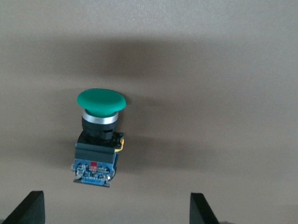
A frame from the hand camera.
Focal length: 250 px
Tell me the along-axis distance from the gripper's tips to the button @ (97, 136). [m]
Approximately 0.039 m.
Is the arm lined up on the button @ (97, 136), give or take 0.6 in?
No.
